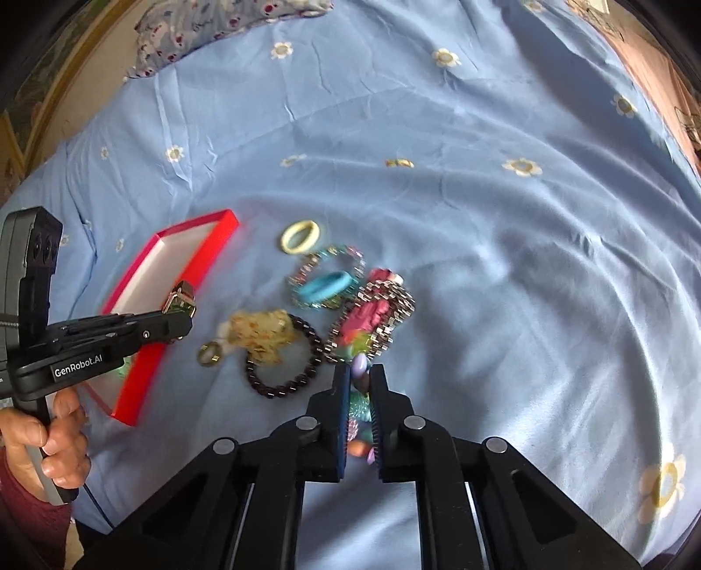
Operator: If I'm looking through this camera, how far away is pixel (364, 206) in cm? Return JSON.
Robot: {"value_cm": 23.8}
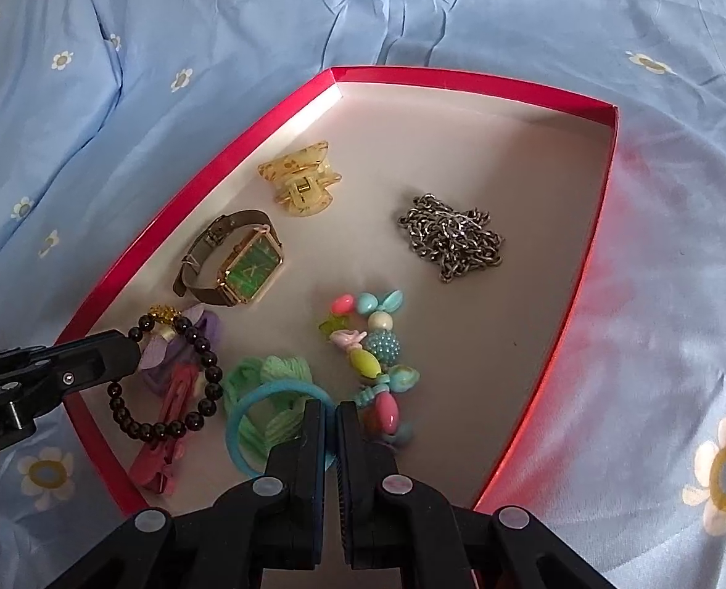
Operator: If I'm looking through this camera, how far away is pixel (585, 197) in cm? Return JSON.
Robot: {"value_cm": 15.9}
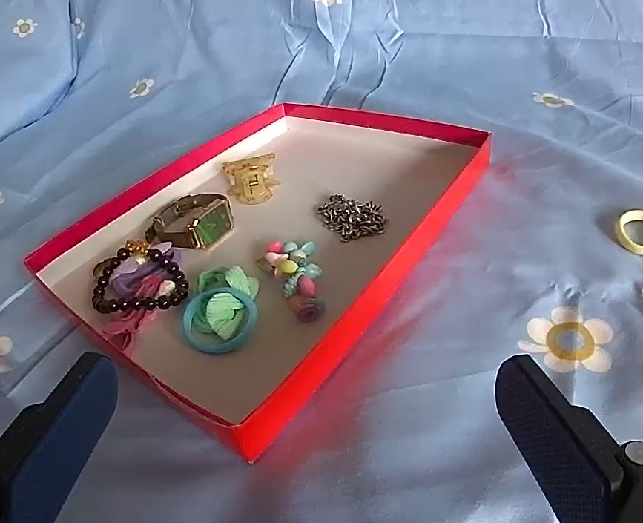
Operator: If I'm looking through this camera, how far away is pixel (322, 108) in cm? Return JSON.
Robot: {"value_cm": 40.5}
